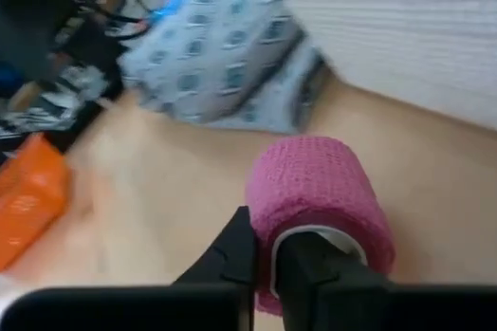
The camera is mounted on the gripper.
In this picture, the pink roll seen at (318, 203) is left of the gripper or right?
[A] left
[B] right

B

